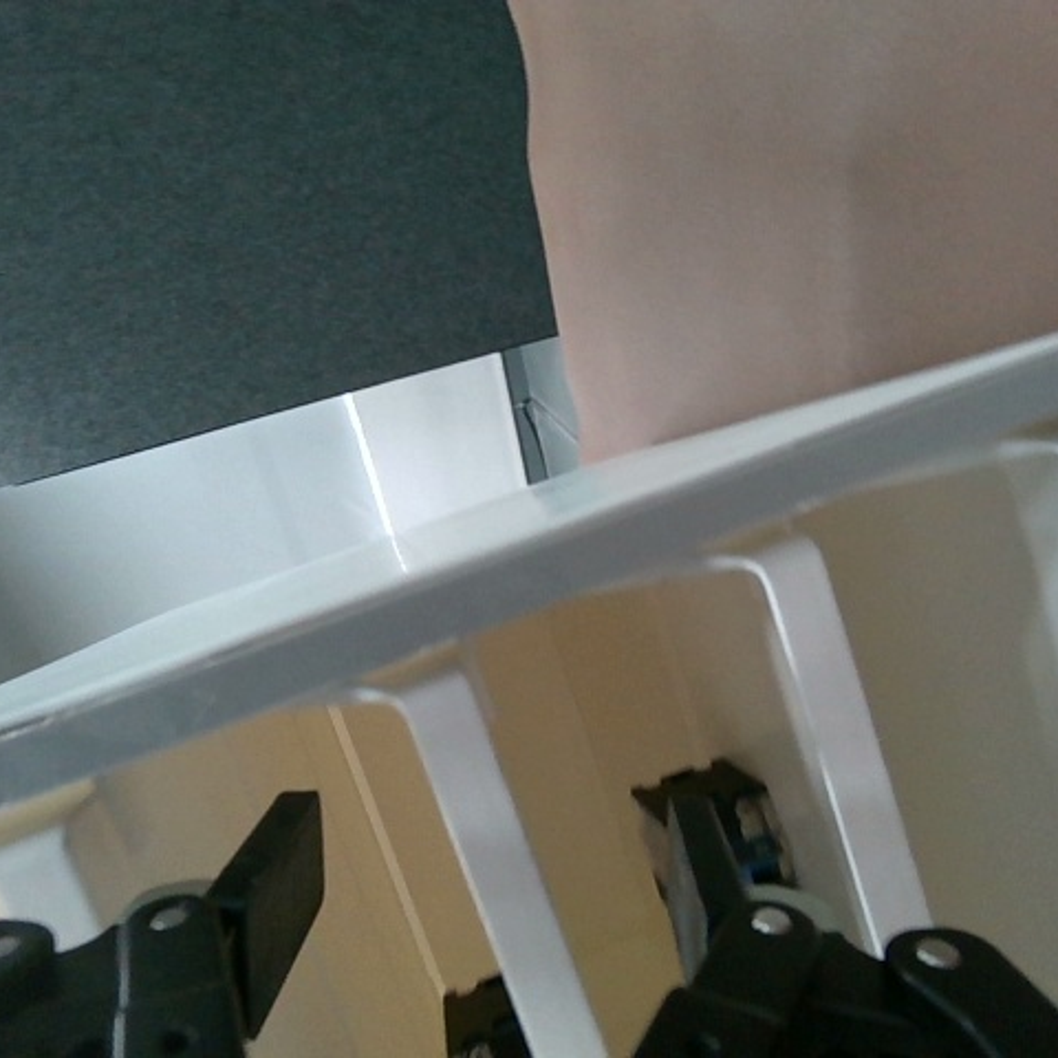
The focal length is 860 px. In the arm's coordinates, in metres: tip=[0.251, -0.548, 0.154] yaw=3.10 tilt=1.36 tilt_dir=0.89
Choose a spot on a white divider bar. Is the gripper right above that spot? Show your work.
White divider bar: at (494, 882)
Where the gripper would land: (792, 742)
Error right in the picture ≈ 0.008 m (as if seen from straight overhead; perspective puts the point's pixel left of the landing spot)
Error up in the picture ≈ 0.019 m (as if seen from straight overhead; perspective puts the point's pixel below the landing spot)
Picture right, in the arm's axes = (cos(yaw), sin(yaw)) = (cos(3.10), sin(3.10)) = (-0.999, 0.042)
Picture up, in the arm's axes = (-sin(yaw), cos(yaw)) = (-0.042, -0.999)
Move = error right · picture right + error up · picture up = 0.008 · (-0.999, 0.042) + 0.019 · (-0.042, -0.999) = (-0.009, -0.019) m
Goal = tip + move = (0.251, -0.548) + (-0.009, -0.019) = (0.242, -0.567) m
Distance to move = √((-0.009)² + (-0.019)²) = 0.021 m
Lined up (within 0.02 m)? 0.021 ≥ 0.02, so no
